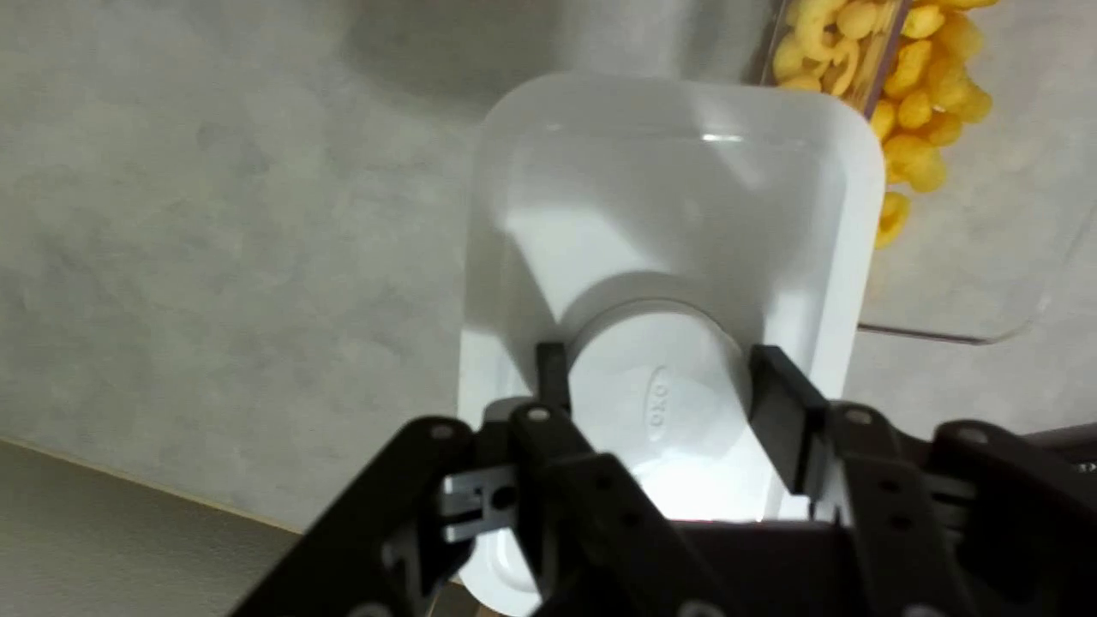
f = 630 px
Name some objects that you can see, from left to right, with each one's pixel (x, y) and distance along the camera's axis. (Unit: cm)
1. clear plastic container: [875, 54]; 32.0 cm
2. clear plastic container: [977, 257]; 41.9 cm

